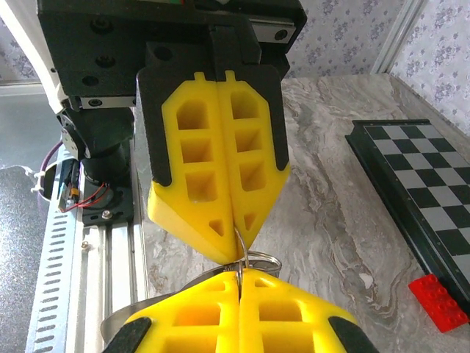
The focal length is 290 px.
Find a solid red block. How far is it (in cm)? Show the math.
Location: (443, 309)
Edge pixels: (426, 311), (449, 295)
Size in pixels = √((449 − 426)² + (311 − 295)²) = 28 px
Actual size ≈ 3.5 cm
Depth = focal length × actual size / size in pixels = 290 × 3.5 / 28 = 36.2 cm
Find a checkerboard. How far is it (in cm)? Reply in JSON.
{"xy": [428, 173], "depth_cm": 49.5}
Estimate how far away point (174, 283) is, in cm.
36.9
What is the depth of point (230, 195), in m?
0.098
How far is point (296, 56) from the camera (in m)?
0.767
